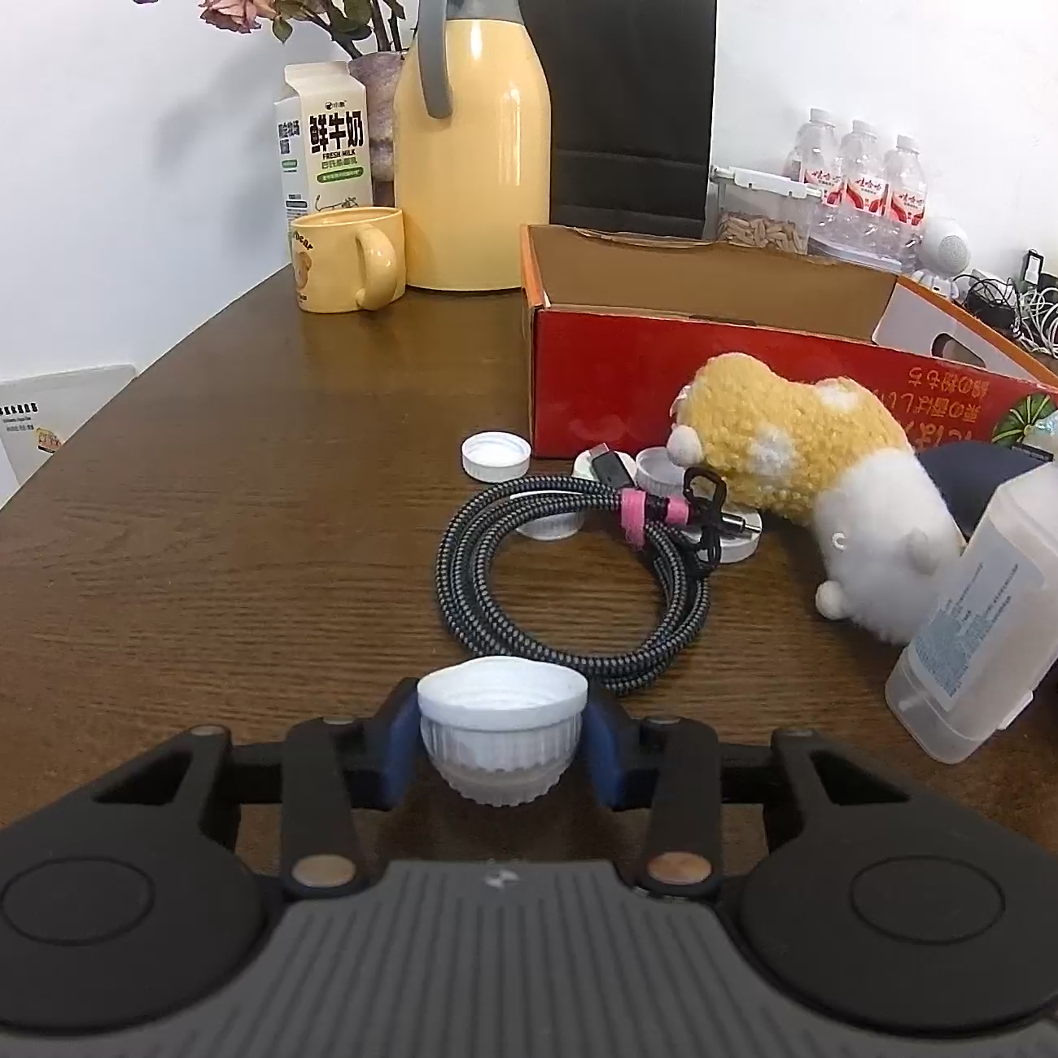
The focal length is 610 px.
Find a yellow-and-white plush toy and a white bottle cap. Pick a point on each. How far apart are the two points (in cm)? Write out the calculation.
Yellow-and-white plush toy: pixel (822, 456), depth ≈ 20.2 cm
White bottle cap: pixel (491, 456), depth ≈ 25.8 cm
Difference in the image plane ≈ 12.3 cm
Depth difference = 25.8 - 20.2 = 5.6 cm
Total distance = √(difference in the image plane² + depth difference²) = √(12.3² + 5.6²) = 13.5 cm
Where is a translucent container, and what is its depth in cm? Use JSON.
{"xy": [758, 207], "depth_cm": 52.2}
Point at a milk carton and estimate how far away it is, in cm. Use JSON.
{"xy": [325, 111], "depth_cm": 45.4}
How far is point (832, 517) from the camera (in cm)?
19.7
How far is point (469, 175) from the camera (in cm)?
42.7
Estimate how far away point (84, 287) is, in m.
0.73
